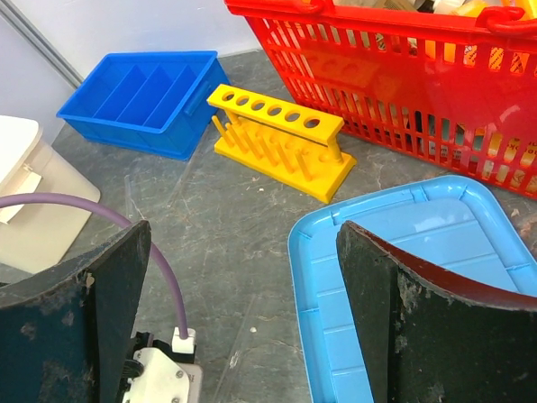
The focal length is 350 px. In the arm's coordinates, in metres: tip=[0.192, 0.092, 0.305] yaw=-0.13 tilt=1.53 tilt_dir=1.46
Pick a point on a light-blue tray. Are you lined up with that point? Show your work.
Light-blue tray: at (445, 220)
Going straight down, the gripper lands at: (356, 357)
Offset right in the image ≈ 0.127 m
Offset up in the image ≈ 0.131 m
Image right, in the arm's axes = (cos(yaw), sin(yaw)) = (cos(-0.13), sin(-0.13)) = (0.992, -0.130)
Image up, in the arm's axes = (-sin(yaw), cos(yaw)) = (0.130, 0.992)
Move = offset right * image right + offset up * image up = 0.127 * (0.992, -0.130) + 0.131 * (0.130, 0.992) = (0.143, 0.113) m
Goal = tip + move = (0.192, 0.092) + (0.143, 0.113) = (0.335, 0.205) m
Distance to move = sqrt(0.143^2 + 0.113^2) = 0.182 m
Lined up (within 0.02 m)? 0.182 >= 0.02, so no
